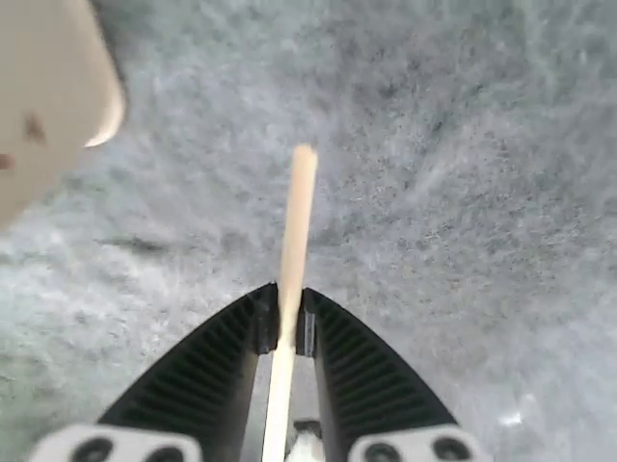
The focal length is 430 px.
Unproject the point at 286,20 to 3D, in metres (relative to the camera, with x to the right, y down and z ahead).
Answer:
(-0.010, -0.067, 0.138)

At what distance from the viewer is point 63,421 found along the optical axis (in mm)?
263

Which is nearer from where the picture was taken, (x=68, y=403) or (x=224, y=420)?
(x=224, y=420)

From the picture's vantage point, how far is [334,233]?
184mm

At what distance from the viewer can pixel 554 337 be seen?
8.48 inches

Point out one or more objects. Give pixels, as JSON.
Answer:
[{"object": "chopstick", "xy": [300, 202]}]

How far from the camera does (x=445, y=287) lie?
0.653ft

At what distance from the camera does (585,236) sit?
0.597ft

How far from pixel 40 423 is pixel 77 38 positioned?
240mm

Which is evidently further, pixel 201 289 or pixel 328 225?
pixel 201 289

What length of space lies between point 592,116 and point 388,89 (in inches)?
2.87

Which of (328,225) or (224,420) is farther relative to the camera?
(328,225)

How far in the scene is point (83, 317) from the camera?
213 millimetres

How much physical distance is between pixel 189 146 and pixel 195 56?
0.108 ft

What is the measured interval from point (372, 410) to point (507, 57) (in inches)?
4.74

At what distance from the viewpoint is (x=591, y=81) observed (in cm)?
14.7

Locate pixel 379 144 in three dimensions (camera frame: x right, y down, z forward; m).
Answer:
(0.023, -0.032, 0.161)

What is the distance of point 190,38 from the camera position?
0.465 feet
